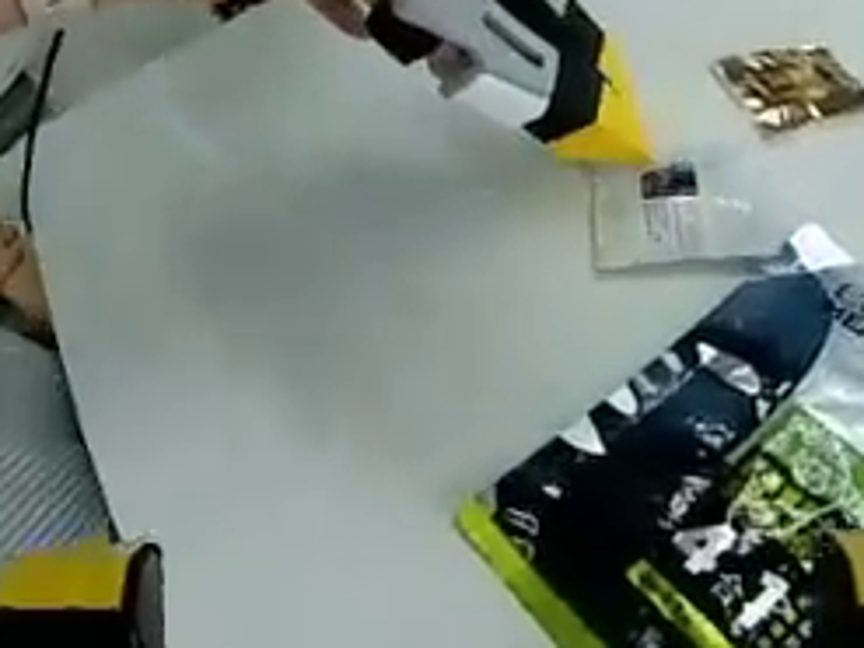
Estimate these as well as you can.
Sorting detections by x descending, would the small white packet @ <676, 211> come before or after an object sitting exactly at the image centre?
before
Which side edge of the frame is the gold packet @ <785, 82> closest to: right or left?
right
